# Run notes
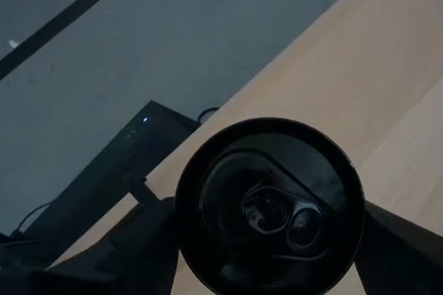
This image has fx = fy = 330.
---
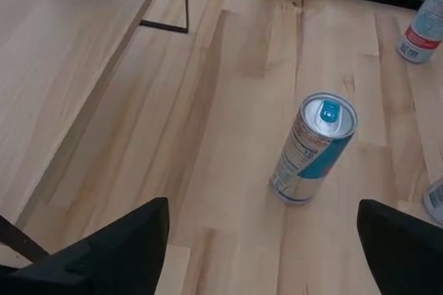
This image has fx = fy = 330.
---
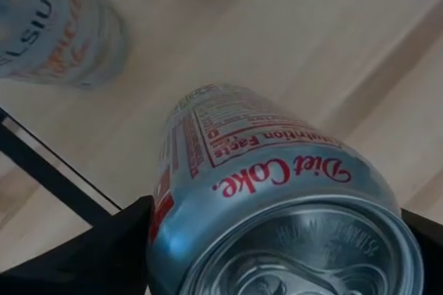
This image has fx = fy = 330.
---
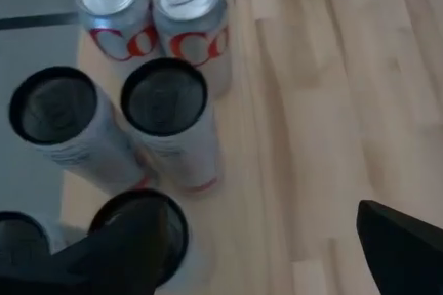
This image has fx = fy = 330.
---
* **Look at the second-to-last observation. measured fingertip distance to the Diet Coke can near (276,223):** 45 millimeters
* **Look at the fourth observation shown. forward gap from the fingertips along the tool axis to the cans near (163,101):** 106 millimeters
